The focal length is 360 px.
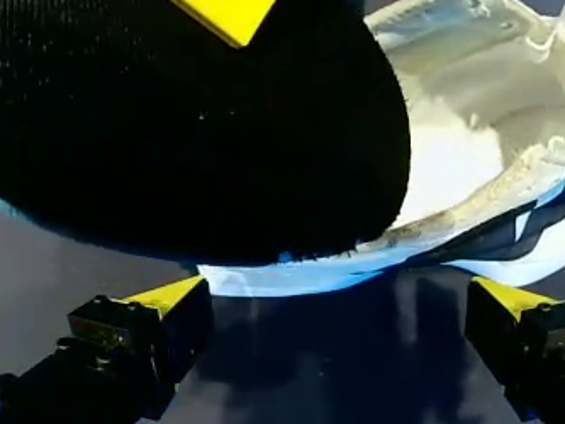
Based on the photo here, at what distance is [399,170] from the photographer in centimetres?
9.5

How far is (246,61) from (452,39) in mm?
80

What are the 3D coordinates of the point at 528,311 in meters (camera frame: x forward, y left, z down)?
(0.074, -0.061, 0.029)

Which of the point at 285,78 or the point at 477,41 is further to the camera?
the point at 477,41

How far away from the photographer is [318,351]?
0.169 meters

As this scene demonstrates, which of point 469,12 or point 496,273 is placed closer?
point 469,12

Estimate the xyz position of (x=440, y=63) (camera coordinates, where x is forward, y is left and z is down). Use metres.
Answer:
(0.117, -0.059, -0.055)

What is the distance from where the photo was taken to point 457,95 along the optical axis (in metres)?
0.142

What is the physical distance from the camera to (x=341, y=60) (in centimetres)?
7.9

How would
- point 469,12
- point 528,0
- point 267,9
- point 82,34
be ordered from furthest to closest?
point 528,0, point 469,12, point 267,9, point 82,34

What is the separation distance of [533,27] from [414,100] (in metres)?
0.064

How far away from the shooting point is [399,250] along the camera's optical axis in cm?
9.2

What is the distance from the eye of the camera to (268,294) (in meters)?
0.174

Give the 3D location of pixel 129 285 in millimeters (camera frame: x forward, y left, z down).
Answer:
(186, 86, 44)

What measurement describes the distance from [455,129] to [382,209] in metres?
0.101

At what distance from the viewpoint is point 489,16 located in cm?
8.4

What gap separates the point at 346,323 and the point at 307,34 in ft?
0.457

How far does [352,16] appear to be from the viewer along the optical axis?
0.084 m

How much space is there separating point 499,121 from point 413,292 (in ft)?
0.324

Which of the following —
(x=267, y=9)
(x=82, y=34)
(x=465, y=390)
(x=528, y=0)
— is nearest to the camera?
(x=82, y=34)

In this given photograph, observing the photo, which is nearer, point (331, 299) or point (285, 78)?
point (285, 78)

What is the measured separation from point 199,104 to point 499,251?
13.1 cm

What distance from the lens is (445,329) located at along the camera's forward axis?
0.163m
